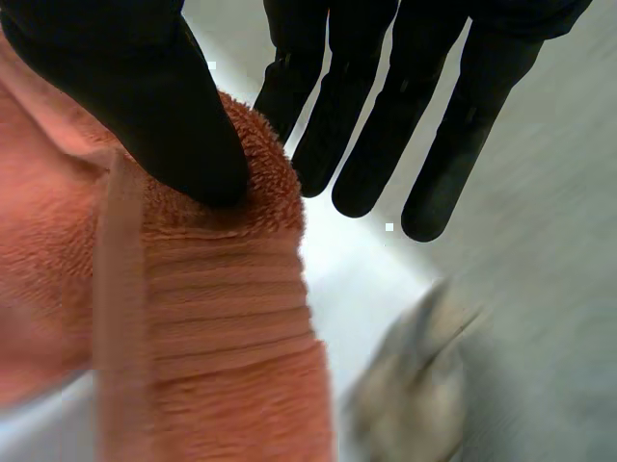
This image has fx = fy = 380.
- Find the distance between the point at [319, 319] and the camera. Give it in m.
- Roughly 0.405 meters.
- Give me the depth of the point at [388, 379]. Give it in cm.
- It's roughly 30.1 centimeters from the lens.
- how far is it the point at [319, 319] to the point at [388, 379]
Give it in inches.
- My estimate is 4.7 inches.
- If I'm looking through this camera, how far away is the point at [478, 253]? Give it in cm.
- Depth: 60.1 centimeters.
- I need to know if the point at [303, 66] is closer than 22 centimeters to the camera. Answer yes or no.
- yes
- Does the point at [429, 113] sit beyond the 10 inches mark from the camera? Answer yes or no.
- yes
